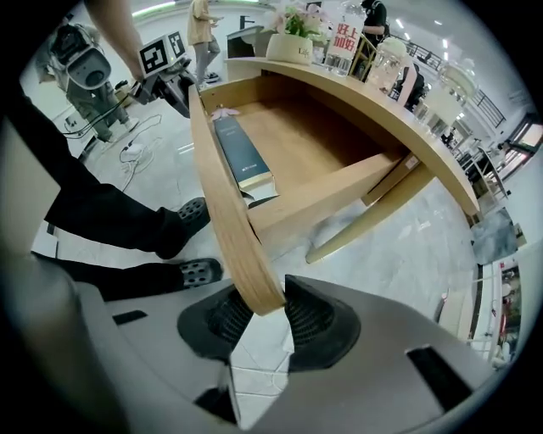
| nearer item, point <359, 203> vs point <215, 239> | Point <215, 239>. |
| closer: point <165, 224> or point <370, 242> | Point <165, 224>. |
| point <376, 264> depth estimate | 44cm. |
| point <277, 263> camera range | 44cm. |
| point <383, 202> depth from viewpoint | 16cm. |
